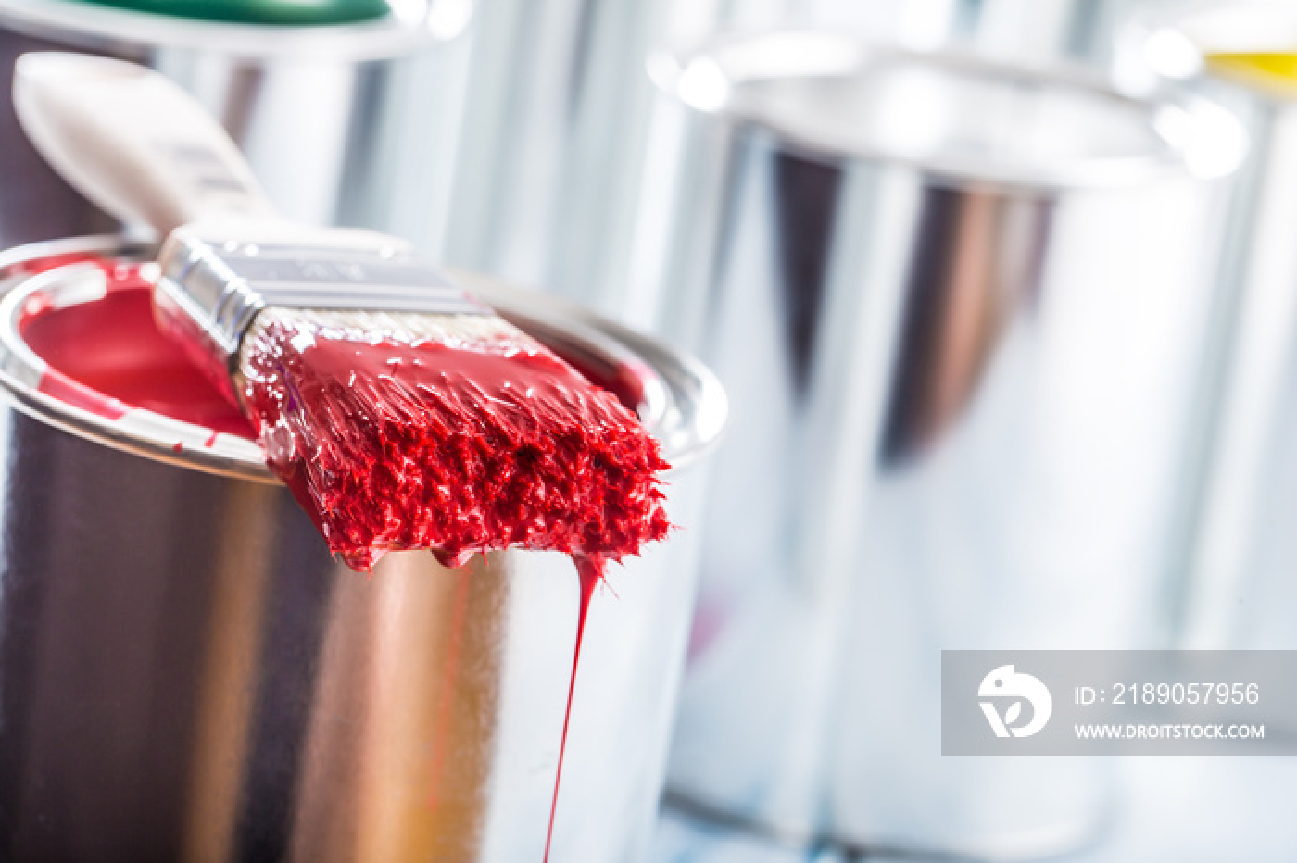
Question: how wide would u say the metal can body at (923, 421) is
A. 4.5 centimeters
B. 15.5 centimeters
C. 10.3 centimeters
D. 6.8 centimeters
Answer: C. 10.3 centimeters

Question: The length of the metal ferrule is what?
A. 10.6 centimeters
B. 4.9 centimeters
Answer: B. 4.9 centimeters

Question: how far between the paintbrush at (349, 343) and the metal ferrule at (288, 278)
A. 1.2 centimeters
B. 5.6 centimeters
C. 2.6 centimeters
Answer: C. 2.6 centimeters

